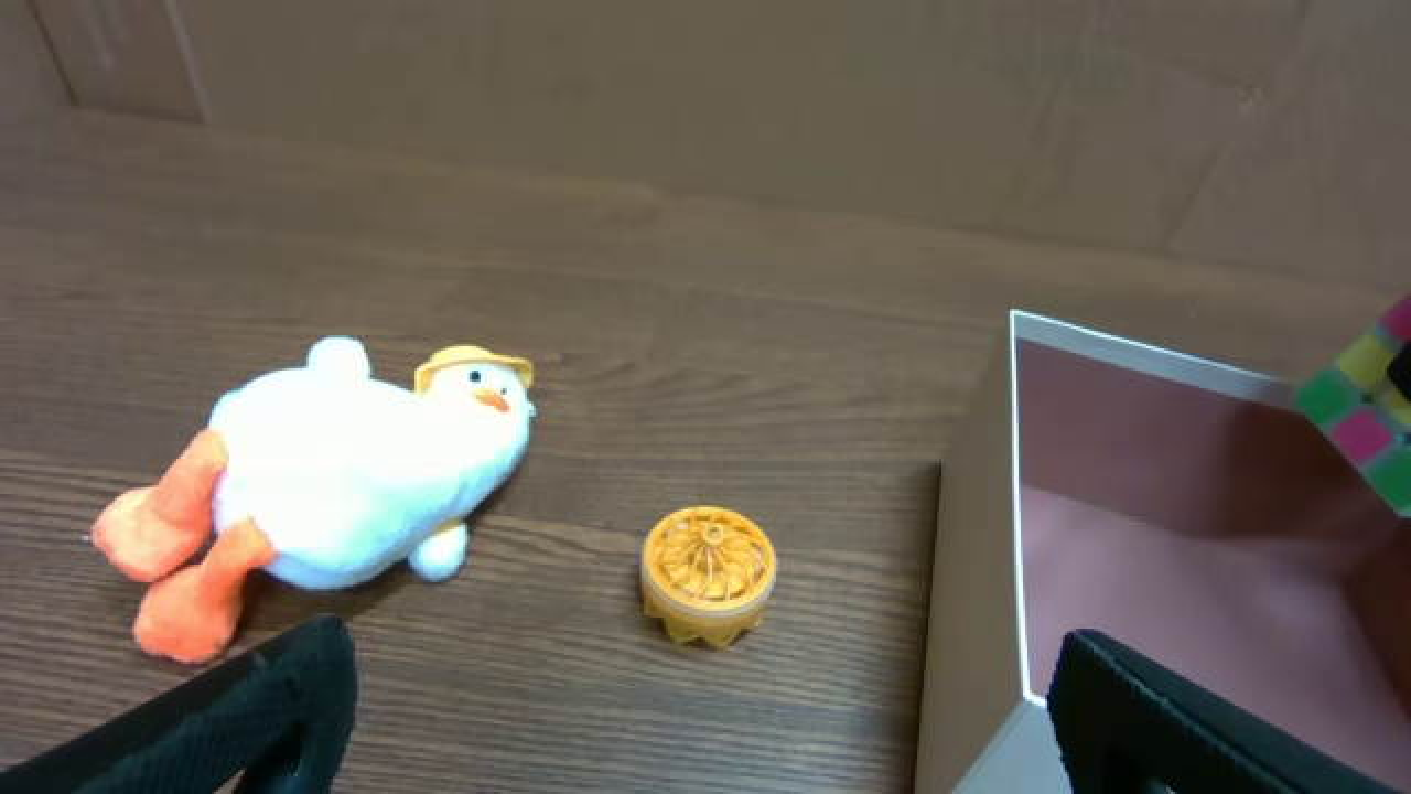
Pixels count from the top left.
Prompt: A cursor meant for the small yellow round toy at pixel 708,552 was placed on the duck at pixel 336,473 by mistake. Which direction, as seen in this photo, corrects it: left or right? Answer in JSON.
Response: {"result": "right"}

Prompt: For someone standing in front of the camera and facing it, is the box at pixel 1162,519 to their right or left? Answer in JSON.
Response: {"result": "left"}

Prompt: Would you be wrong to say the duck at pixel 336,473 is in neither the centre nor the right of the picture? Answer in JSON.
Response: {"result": "no"}

